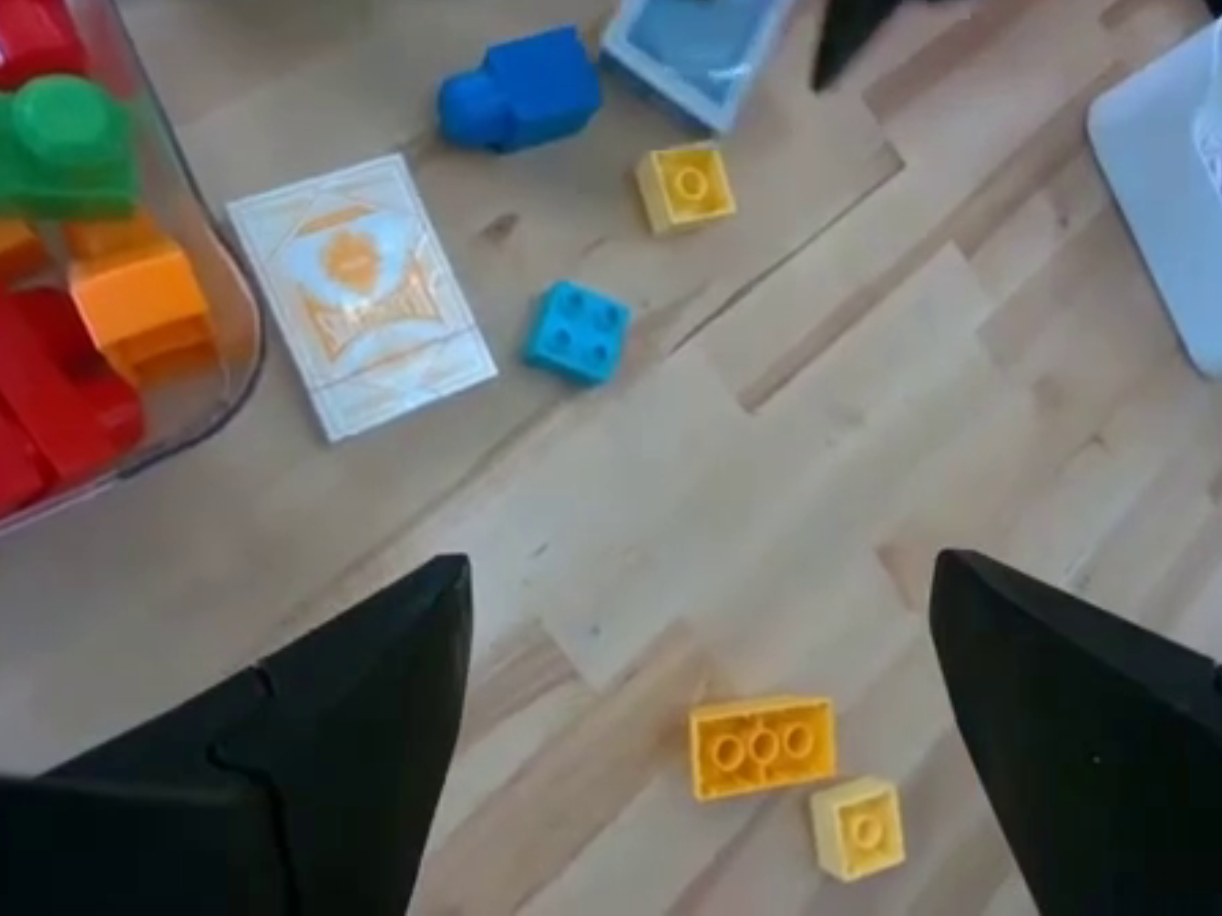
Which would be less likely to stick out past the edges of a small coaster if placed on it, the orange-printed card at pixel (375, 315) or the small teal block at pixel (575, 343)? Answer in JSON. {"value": "the small teal block"}
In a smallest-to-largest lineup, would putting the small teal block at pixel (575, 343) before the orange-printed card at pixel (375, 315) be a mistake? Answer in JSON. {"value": "no"}
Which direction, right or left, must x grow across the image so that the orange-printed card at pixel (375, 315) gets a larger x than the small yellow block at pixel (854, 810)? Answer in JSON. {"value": "left"}
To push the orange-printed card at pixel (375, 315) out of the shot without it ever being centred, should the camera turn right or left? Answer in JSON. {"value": "right"}
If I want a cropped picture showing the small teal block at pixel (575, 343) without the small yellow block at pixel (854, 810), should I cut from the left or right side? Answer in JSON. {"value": "right"}
